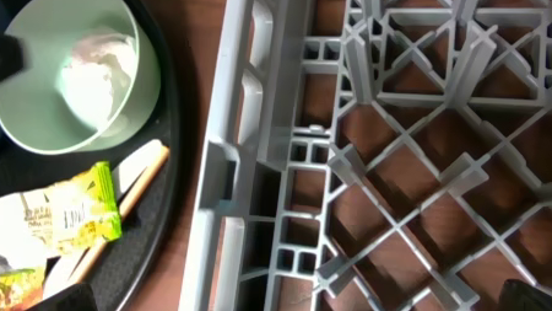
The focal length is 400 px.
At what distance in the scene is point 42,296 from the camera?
291mm

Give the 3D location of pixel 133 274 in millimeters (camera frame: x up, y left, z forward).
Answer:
(-82, 98, 276)

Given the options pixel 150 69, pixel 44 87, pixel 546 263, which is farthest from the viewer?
pixel 44 87

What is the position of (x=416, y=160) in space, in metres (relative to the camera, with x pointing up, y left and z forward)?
(-0.003, -0.088, 0.244)

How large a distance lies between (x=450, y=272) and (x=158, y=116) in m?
0.221

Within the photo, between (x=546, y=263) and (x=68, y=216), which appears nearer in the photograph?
(x=546, y=263)

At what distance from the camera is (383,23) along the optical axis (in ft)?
0.817

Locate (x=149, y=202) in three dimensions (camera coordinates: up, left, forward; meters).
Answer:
(-0.034, 0.090, 0.288)

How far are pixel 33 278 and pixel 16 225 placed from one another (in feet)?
0.132

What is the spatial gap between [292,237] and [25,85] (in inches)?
8.76

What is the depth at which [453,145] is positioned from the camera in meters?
0.239

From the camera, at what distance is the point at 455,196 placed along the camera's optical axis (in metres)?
0.219

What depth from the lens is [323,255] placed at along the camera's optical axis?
0.235 m

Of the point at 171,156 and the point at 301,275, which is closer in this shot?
the point at 301,275

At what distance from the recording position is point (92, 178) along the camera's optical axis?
0.285 metres

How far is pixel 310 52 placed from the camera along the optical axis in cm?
27.4

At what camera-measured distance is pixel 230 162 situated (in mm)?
190

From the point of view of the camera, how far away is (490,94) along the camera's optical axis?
0.232 metres

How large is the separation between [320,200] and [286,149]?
0.137ft

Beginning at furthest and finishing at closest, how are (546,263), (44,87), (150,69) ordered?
(44,87) > (150,69) > (546,263)

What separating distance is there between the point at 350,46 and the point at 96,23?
0.211 m

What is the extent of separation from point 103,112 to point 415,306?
0.820 ft
